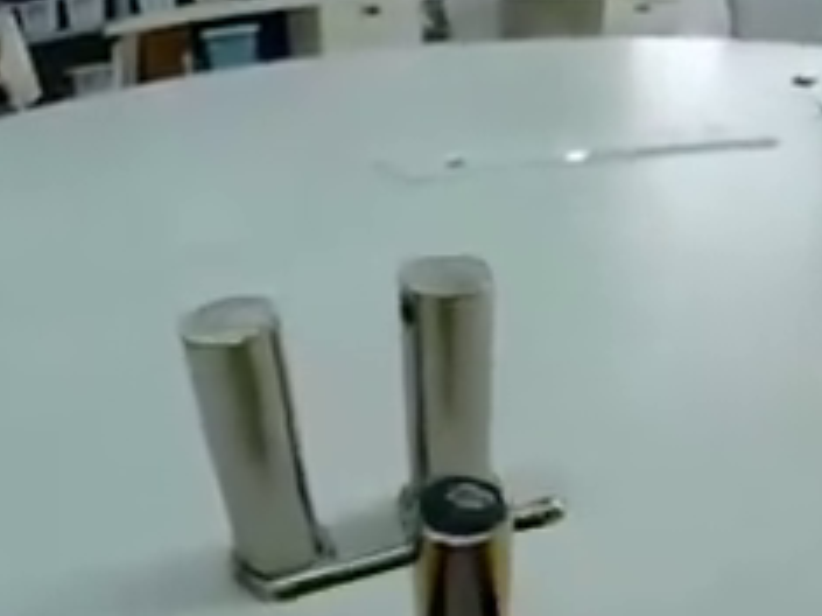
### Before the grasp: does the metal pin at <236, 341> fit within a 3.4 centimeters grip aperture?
Yep.

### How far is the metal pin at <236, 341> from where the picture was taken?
About 13.1 centimeters.

